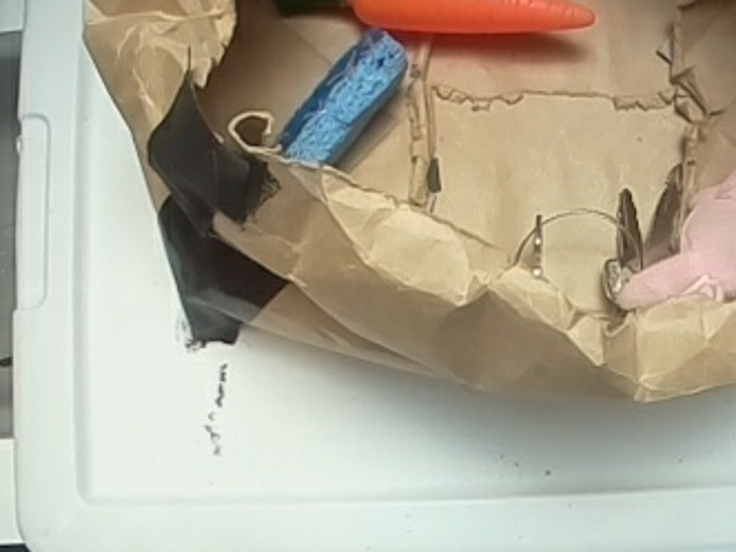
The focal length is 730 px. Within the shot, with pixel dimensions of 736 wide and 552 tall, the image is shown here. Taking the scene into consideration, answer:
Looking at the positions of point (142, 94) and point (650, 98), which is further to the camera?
point (650, 98)

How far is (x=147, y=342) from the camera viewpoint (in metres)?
0.296

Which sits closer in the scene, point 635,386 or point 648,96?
point 635,386

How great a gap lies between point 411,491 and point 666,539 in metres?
0.099

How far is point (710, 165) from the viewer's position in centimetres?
28.6

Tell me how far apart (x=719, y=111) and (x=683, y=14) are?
0.044m

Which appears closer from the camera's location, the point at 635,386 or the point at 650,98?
the point at 635,386

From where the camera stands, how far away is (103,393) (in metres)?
0.294

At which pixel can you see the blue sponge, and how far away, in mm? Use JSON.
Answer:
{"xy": [346, 98], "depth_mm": 289}

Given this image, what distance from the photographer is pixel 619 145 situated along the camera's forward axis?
295 mm

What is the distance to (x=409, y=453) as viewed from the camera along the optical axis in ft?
0.899

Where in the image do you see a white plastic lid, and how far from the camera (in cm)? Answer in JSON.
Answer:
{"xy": [539, 471], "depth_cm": 26.7}

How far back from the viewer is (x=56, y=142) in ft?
1.046

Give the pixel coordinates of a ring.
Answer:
(617, 282)

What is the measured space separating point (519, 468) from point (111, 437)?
0.525ft

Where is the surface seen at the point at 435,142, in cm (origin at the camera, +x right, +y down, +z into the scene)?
(2.7, -5.4, 30.1)

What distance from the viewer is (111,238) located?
0.307 meters

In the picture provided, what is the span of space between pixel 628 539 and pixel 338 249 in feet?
0.543

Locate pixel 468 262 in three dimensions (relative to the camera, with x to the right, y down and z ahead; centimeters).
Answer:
(2.4, -0.3, 17.8)

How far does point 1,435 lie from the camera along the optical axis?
0.314 meters

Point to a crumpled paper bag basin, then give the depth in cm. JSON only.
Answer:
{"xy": [426, 295], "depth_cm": 18.0}
